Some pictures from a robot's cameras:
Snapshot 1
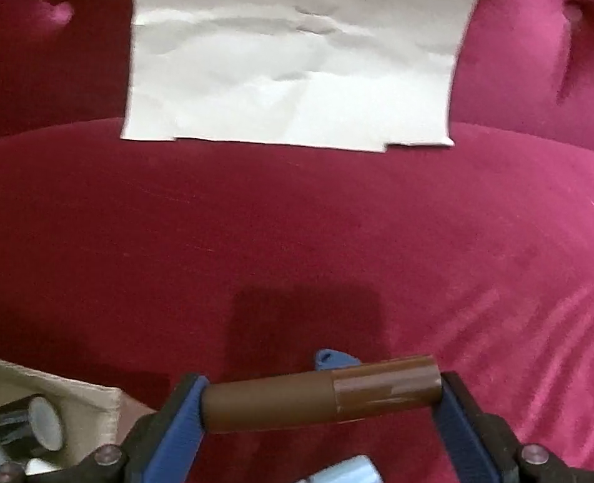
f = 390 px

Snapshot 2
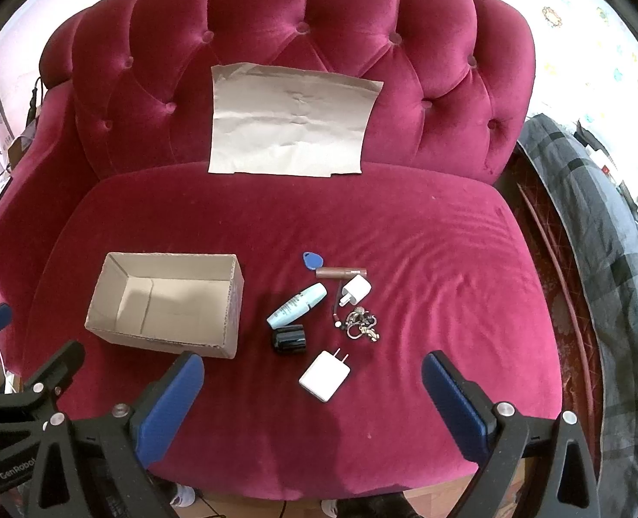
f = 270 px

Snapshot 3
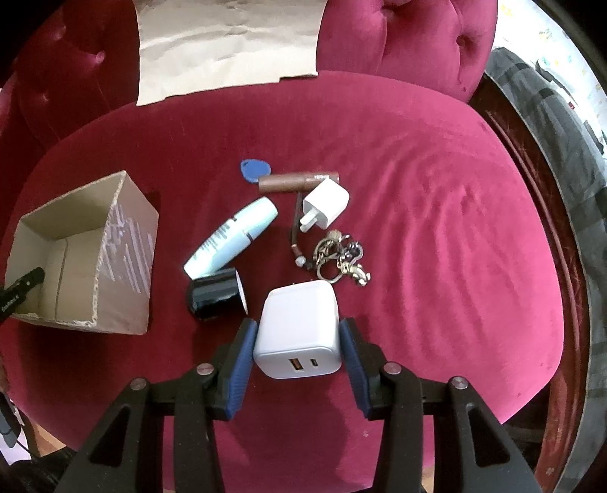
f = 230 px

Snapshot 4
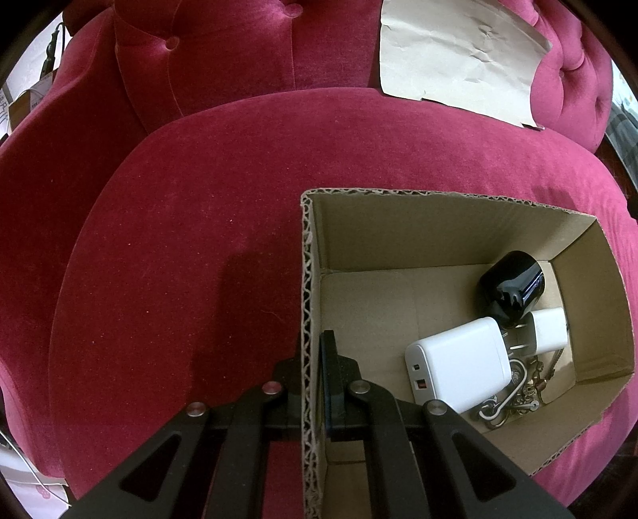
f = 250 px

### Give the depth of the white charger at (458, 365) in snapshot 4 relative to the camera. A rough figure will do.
4 inches

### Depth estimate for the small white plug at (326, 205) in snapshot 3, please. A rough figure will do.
7 inches

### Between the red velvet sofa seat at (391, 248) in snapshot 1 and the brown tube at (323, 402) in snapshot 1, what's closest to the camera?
the brown tube

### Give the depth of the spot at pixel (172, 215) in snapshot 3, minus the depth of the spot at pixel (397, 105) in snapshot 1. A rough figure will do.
-5 inches

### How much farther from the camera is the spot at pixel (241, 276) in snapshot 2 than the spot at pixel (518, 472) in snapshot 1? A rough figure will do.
12 inches

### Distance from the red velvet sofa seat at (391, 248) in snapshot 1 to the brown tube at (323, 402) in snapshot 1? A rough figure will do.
7 inches

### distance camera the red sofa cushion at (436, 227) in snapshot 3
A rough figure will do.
9 inches

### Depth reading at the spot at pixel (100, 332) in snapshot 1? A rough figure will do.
9 inches

